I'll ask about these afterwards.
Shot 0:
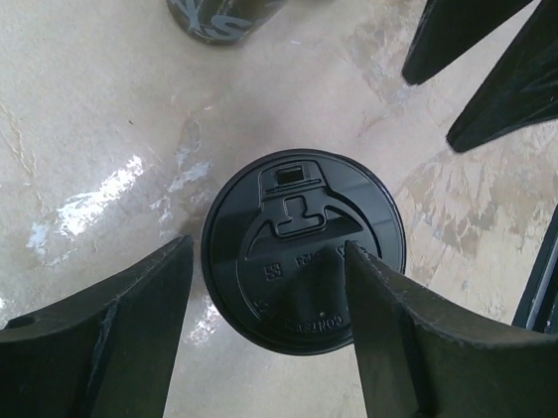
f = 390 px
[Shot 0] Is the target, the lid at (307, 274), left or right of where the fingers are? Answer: right
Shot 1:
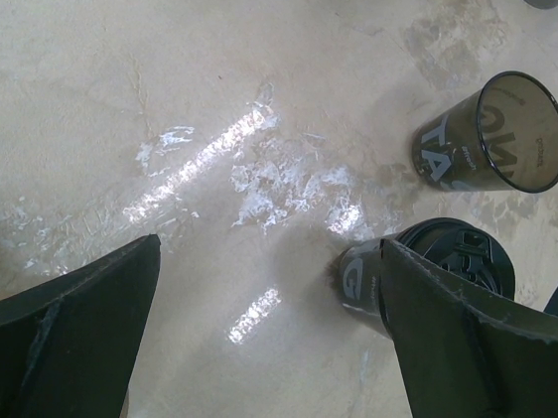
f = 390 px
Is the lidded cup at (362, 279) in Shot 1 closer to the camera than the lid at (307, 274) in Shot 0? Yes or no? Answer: no
